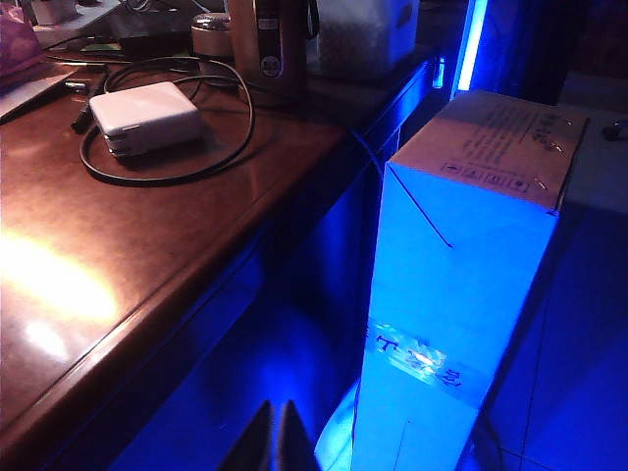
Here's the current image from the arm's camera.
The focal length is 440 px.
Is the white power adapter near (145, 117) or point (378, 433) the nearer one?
The white power adapter near (145, 117).

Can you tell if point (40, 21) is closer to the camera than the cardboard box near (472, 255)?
No.

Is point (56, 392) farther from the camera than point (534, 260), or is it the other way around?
Point (534, 260).

